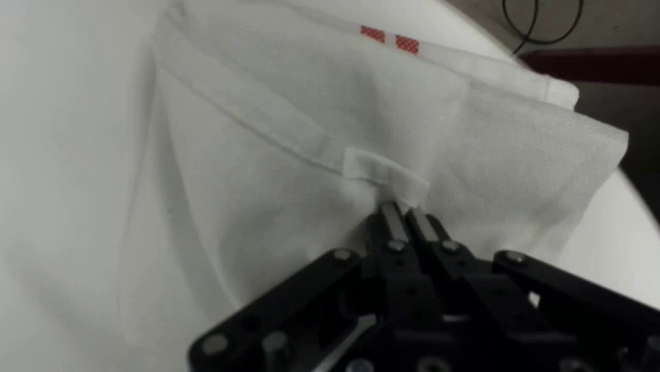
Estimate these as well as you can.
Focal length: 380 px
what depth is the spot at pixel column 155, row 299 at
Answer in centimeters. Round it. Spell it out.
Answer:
Eighteen centimetres
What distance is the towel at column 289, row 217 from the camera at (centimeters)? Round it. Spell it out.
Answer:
Sixteen centimetres
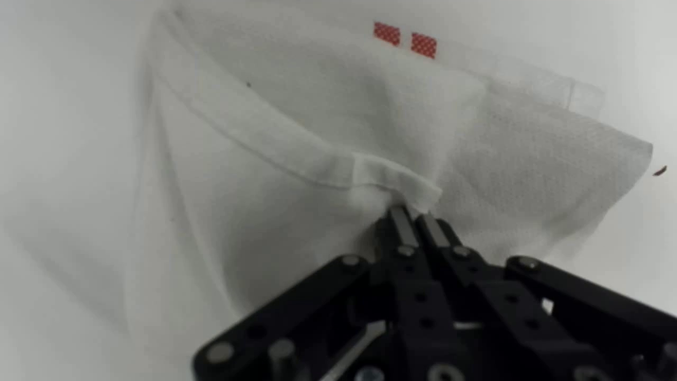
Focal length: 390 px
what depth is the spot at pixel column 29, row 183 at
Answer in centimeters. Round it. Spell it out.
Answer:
Fifteen centimetres
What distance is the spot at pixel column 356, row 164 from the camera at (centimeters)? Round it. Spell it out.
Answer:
Sixteen centimetres
